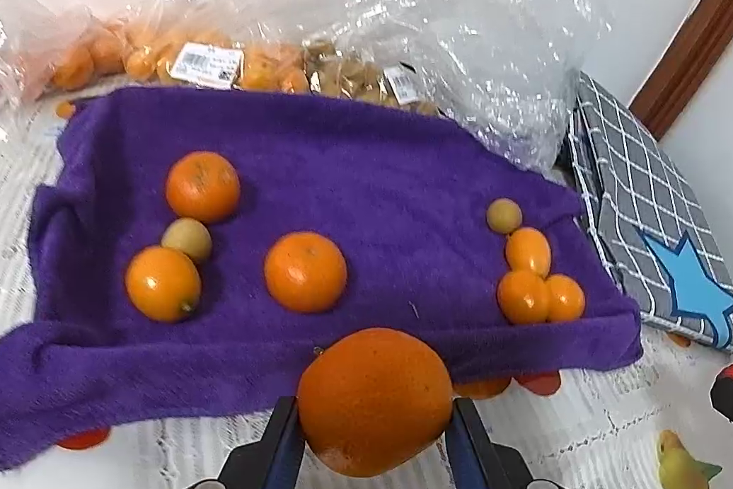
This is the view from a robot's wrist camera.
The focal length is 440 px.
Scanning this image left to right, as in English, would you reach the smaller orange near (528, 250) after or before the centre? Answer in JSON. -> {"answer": "after"}
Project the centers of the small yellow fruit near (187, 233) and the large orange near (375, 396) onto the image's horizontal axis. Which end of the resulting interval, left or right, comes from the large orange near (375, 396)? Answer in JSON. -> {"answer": "right"}
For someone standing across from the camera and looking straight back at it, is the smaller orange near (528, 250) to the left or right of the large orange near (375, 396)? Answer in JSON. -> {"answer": "left"}
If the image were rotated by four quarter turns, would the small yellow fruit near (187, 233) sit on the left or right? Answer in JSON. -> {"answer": "left"}
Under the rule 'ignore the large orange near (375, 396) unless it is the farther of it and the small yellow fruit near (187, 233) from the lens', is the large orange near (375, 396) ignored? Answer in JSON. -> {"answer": "yes"}
